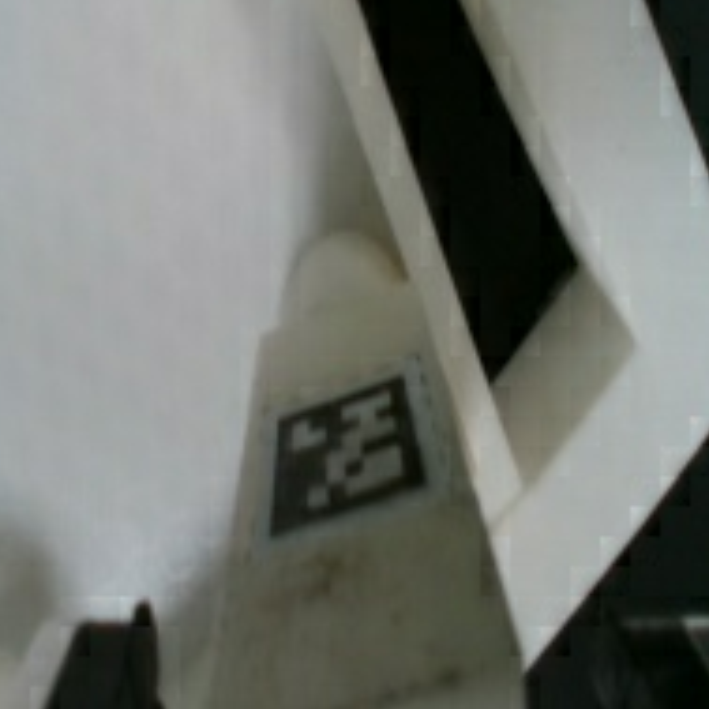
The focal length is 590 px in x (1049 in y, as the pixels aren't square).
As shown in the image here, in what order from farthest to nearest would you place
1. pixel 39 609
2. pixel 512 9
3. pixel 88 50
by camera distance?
pixel 39 609, pixel 88 50, pixel 512 9

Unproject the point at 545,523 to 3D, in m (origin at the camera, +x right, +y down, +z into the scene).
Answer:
(0.040, 0.020, 0.126)

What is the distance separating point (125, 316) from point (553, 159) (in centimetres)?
9.6

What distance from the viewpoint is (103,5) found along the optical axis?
0.125m

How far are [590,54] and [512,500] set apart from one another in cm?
5.1

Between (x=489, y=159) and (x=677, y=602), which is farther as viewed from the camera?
(x=677, y=602)

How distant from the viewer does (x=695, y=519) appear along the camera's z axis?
160 mm

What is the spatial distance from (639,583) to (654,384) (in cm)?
5.3

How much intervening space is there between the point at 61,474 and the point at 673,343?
14.0cm

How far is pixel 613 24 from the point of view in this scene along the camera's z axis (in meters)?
0.106

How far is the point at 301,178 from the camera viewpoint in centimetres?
13.5

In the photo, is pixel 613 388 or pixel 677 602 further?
pixel 677 602

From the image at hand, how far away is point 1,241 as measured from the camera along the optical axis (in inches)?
5.28

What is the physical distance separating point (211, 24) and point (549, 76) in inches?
2.73

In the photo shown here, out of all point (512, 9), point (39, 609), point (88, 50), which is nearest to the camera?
point (512, 9)

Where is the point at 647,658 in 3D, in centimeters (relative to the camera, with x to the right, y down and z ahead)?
(3.7, 2.2, 7.7)

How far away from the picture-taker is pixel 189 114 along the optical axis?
130 mm

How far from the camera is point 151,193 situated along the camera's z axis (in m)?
0.133

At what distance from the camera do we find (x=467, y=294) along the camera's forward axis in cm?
14.1

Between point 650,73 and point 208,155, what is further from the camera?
point 208,155

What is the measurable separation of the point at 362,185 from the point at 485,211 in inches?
1.13

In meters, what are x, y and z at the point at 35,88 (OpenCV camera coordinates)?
(-0.070, -0.033, 0.128)

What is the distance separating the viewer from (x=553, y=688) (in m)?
0.168
